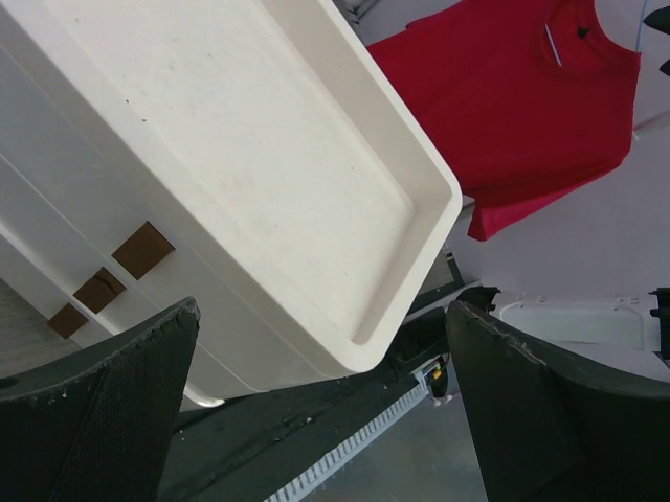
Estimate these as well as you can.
Operator: From where this photo was taken, how far away is point [551, 69]? [mm] Use a full sentence.
Robot: Looking through the camera, point [551, 69] is about 588 millimeters away.
Operator: Which has more distance from the camera: point [535, 196] or point [622, 119]? Use a full sentence.
Robot: Of point [622, 119] and point [535, 196], the one farther from the camera is point [535, 196].
Operator: Guess how far point [632, 361] is from the lens. [mm] Use a full sentence.
Robot: Seen from the camera, point [632, 361] lies at a depth of 760 millimeters.
Operator: For this image, determine the depth of point [504, 244]. [mm] Use a full sentence.
Robot: By my estimate, point [504, 244] is 896 millimeters from the camera.
Operator: Distance between point [632, 361] and point [622, 119] please
[mm] Use a full sentence.
Robot: Point [632, 361] and point [622, 119] sit about 484 millimeters from each other.
Operator: Depth reading at point [97, 108]? [mm] Use a full sentence.
Robot: The camera sees point [97, 108] at a depth of 179 millimeters.
Operator: Find the distance between point [440, 289] and the camera. [mm] Use a full sentence.
Robot: In this image, the depth of point [440, 289] is roughly 818 millimeters.
